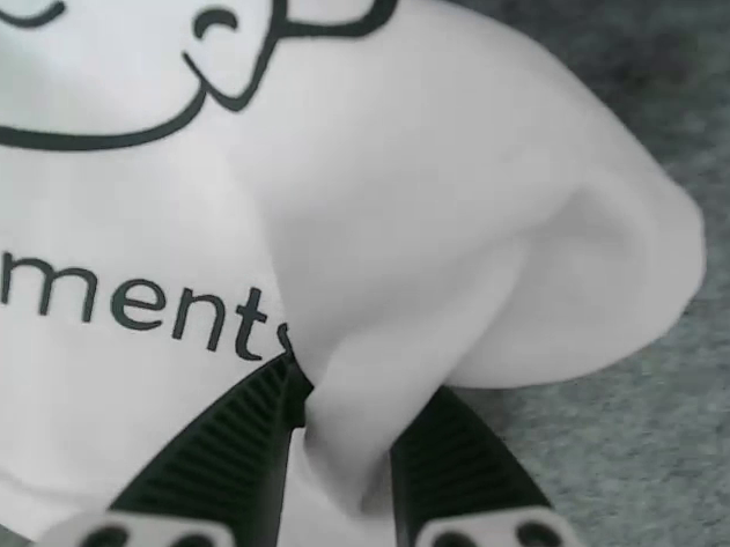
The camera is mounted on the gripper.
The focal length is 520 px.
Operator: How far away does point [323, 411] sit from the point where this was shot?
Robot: 11.6 centimetres
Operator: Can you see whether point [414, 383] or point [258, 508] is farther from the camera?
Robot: point [414, 383]
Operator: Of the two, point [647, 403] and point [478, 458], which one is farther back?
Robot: point [647, 403]
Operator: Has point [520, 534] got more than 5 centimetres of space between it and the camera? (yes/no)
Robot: yes
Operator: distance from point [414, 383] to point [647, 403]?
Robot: 8.8 centimetres
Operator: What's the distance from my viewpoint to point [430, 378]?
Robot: 11.2 centimetres
